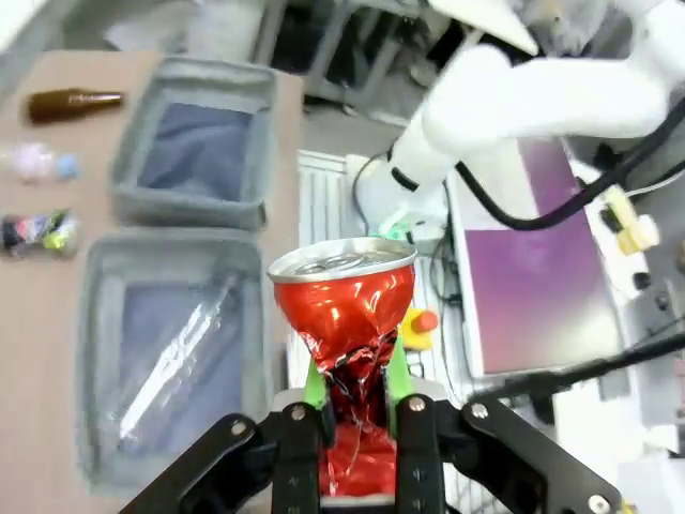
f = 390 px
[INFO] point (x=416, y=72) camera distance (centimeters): 216.4
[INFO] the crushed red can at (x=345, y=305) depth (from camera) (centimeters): 11.8
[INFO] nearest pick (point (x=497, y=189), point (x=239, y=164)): point (x=239, y=164)
